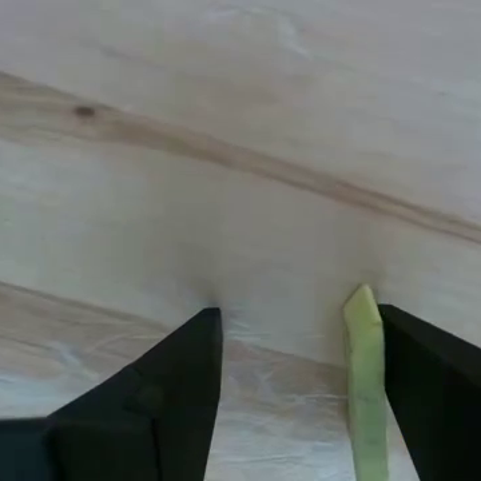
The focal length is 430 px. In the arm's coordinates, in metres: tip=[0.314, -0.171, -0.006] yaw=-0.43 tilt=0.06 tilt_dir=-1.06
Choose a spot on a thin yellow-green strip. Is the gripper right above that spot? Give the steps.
Thin yellow-green strip: at (362, 374)
Going straight down, the gripper lands at: (292, 318)
Offset right in the image ≈ 0.016 m
Offset up in the image ≈ -0.008 m
Image right, in the arm's axes = (cos(yaw), sin(yaw)) = (cos(-0.43), sin(-0.43)) = (0.909, -0.417)
Image up, in the arm's axes = (-sin(yaw), cos(yaw)) = (0.417, 0.909)
Move = offset right × image right + offset up × image up = 0.016 × (0.909, -0.417) + (-0.008) × (0.417, 0.909) = (0.011, -0.014) m
Target = tip + move = (0.314, -0.171) + (0.011, -0.014) = (0.325, -0.185) m
Distance to move = √(0.011² + (-0.014)²) = 0.018 m
Lined up (within 0.02 m)? 0.018 < 0.02, so yes
